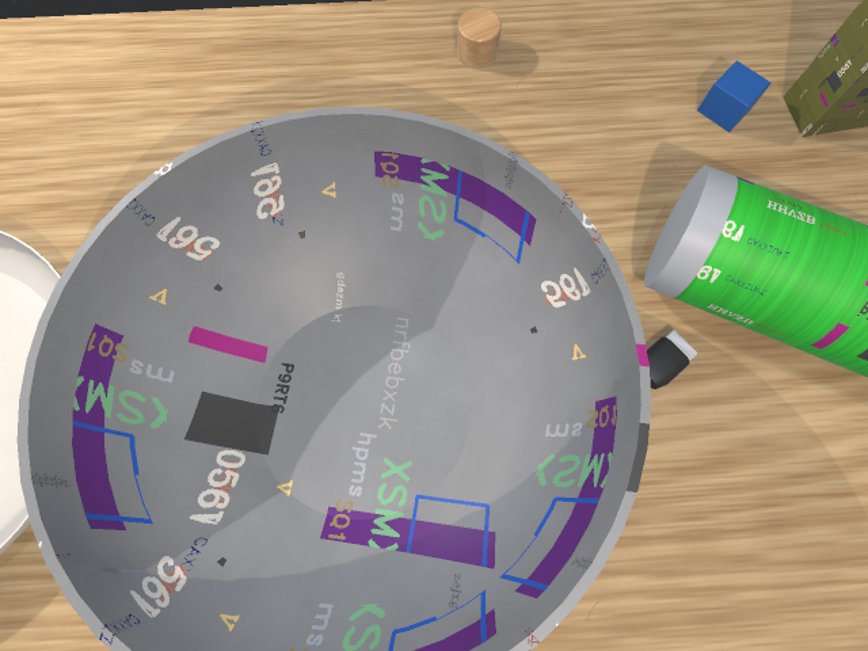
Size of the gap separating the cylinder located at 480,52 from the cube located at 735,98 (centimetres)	13.6
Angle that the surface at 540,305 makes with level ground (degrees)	50
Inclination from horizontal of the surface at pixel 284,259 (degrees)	39
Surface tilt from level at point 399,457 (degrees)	0
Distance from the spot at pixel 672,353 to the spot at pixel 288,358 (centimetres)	21.0
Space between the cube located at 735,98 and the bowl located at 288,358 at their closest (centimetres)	17.2
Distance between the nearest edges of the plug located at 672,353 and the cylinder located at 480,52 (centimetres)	21.3
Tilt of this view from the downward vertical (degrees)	19
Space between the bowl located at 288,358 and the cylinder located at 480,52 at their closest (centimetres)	12.7
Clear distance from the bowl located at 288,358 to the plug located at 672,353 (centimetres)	5.3
